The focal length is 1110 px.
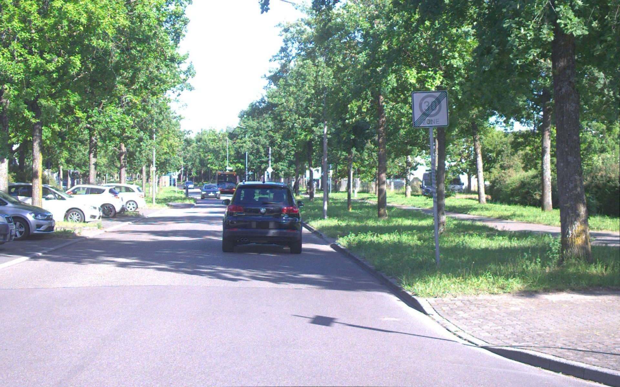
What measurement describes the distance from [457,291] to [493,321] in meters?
2.08

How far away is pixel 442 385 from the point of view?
8.92 m

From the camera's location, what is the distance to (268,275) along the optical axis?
757 inches

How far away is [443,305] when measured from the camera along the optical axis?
14.5 m

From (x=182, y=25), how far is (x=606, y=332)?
23.4 metres

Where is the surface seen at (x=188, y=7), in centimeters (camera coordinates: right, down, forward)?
(-351, -534, 3259)

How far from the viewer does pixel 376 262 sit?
2171cm

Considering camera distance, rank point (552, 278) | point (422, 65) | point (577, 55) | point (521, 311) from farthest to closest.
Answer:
1. point (422, 65)
2. point (577, 55)
3. point (552, 278)
4. point (521, 311)

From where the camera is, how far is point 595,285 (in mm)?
15128

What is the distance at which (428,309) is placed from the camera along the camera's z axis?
47.8ft

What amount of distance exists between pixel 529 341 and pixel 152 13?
2222cm

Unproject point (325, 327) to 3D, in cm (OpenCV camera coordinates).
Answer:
(19, 155, 1257)

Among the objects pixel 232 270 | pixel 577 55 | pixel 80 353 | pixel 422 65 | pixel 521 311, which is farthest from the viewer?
pixel 422 65

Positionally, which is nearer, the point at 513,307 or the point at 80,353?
the point at 80,353

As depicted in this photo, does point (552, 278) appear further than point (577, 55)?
No

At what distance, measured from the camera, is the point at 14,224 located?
2579 cm

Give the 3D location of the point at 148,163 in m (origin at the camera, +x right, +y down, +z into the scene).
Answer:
(-11.42, -1.86, 79.38)

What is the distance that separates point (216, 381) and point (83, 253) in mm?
17294

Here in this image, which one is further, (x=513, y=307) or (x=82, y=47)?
(x=82, y=47)

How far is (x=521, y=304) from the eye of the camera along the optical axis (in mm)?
14408

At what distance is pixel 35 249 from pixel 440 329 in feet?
53.9

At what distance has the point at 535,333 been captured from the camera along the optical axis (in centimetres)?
1195

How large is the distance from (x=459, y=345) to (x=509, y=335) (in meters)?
1.06
